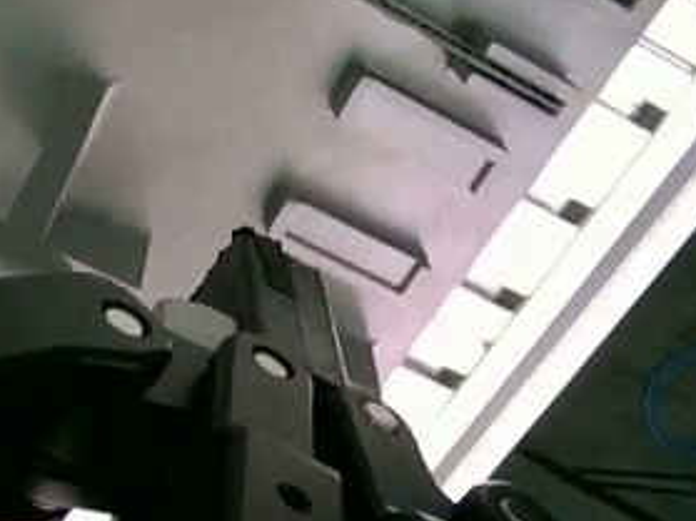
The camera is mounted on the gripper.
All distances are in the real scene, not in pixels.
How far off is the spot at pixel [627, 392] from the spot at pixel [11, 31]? 47.6 inches
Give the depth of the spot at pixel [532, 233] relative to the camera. 14.6 inches
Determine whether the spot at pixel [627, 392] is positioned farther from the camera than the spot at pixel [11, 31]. yes
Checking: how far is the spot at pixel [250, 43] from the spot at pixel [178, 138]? 1.5 inches
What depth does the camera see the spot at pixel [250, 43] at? 12.8 inches
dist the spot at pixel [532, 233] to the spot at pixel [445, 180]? 1.7 inches
